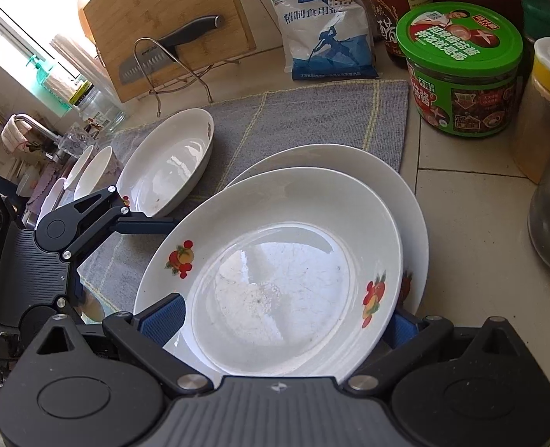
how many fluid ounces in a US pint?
16 fluid ounces

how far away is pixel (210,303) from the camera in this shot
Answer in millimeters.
180

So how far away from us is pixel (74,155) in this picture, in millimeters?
578

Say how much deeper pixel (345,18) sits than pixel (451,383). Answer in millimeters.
199

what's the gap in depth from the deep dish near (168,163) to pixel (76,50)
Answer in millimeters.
62

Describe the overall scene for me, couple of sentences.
A black robotic gripper is at a kitchen counter, up against a white dish with small red floral decorations that sits in front of another pale dish. A grey-blue cloth lies underneath, with one more white dish on it to the left. Behind are a wooden board with a dark-handled knife or cleaver, a blue and white packet and a green-lidded container, with a sink area at the upper left.

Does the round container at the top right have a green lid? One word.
Yes

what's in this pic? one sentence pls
A black gripper at a white dish with red floral decorations on a kitchen counter, with other dishes, a cloth and food containers around it.

